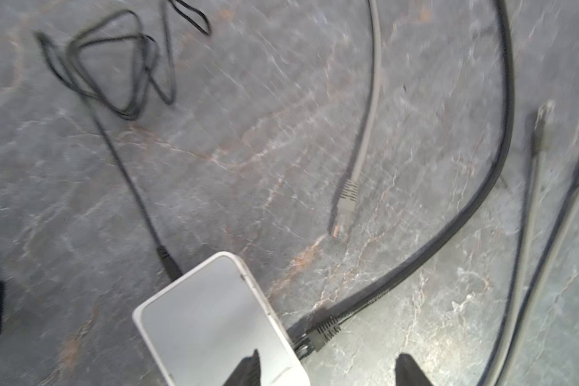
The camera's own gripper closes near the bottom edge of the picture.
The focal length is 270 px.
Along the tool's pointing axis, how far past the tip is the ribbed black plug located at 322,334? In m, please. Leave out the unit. 0.070
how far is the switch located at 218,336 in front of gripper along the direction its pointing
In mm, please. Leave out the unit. 60
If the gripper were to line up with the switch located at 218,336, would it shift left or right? left
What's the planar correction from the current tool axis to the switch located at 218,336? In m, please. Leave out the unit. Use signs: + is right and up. (-0.062, -0.049)
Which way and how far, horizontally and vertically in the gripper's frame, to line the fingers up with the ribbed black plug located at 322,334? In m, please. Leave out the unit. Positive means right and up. (0.003, -0.059)
